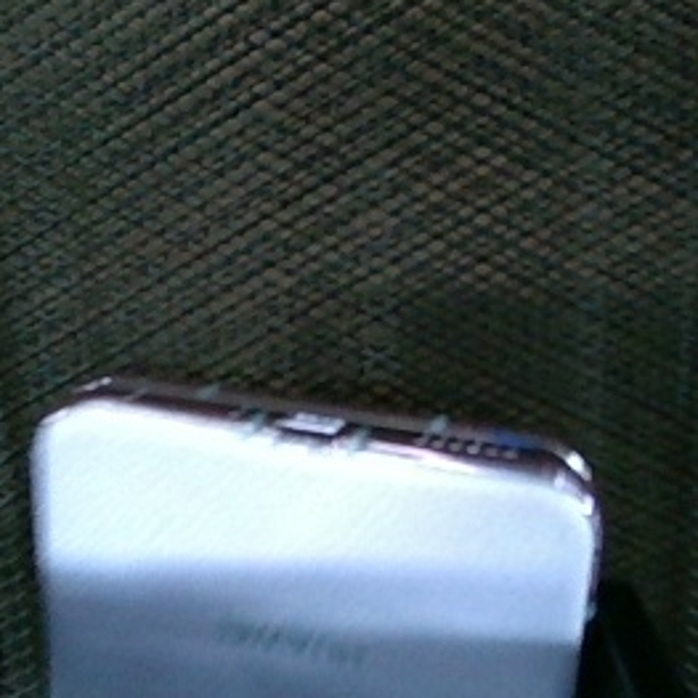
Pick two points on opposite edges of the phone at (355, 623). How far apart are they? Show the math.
Physical size ≈ 7.0 cm
Edge pixels: (43, 623), (585, 623)
Size in pixels = 585 - 43 = 542 px
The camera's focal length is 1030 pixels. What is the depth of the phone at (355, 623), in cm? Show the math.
Distance = focal length × physical size / size in pixels = 1030 × 7.0 / 542 = 13.3 cm
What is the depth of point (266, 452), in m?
0.13
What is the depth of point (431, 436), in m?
0.13
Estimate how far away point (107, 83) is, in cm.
20.4
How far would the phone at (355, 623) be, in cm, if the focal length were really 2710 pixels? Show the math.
Distance = focal length × physical size / size in pixels = 2710 × 7.0 / 542 = 35.0 cm
